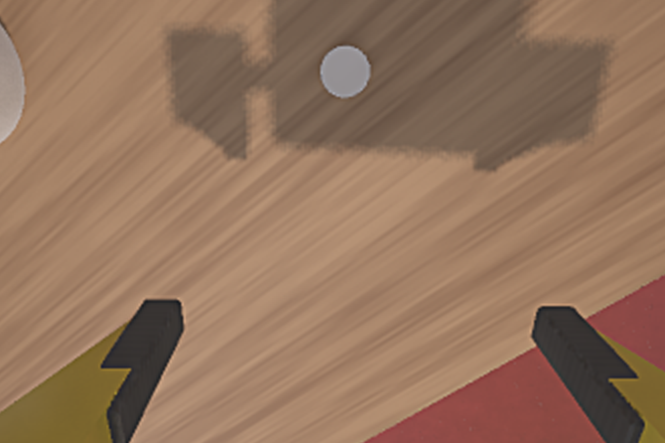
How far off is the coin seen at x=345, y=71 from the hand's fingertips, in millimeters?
approx 100mm
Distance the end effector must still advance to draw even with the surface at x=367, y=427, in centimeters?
7.6cm in the pointing direction.
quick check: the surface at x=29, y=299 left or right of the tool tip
Confirmed: left.
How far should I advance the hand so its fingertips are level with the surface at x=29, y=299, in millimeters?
89mm along the approach axis.
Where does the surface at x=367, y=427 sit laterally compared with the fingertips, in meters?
Probably 0.015m right.
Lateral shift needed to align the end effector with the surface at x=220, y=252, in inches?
2.2in left to line up with the surface at x=220, y=252.
